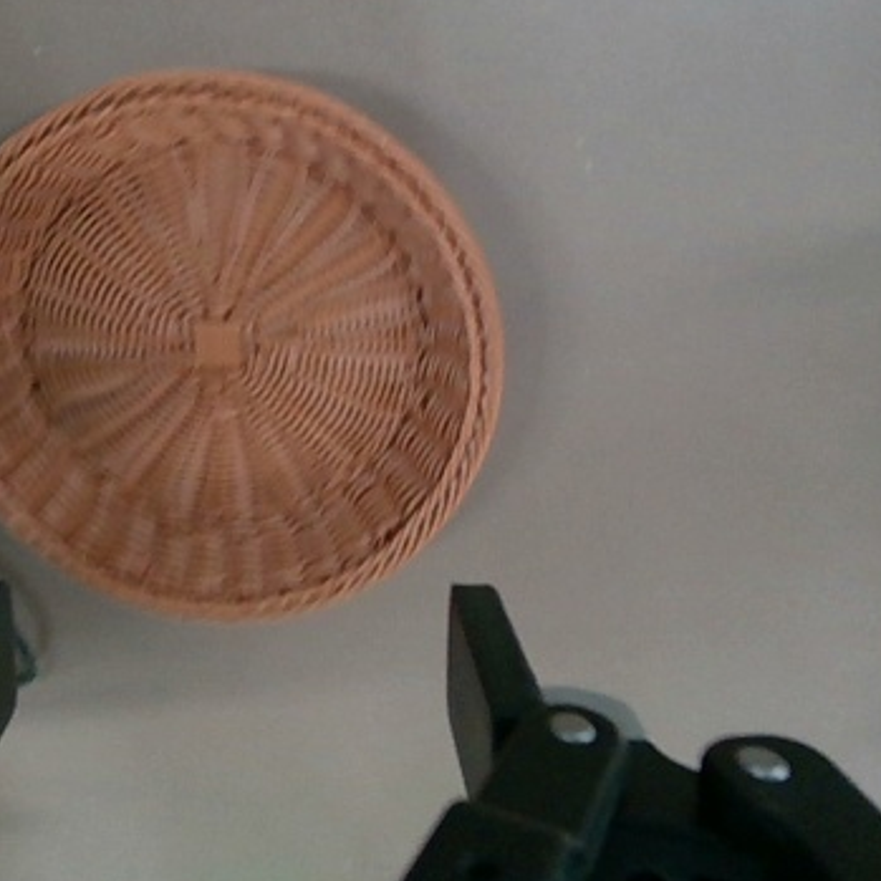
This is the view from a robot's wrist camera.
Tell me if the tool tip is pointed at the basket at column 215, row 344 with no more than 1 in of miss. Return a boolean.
False
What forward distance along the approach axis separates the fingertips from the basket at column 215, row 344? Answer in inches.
It's 14.3 in.
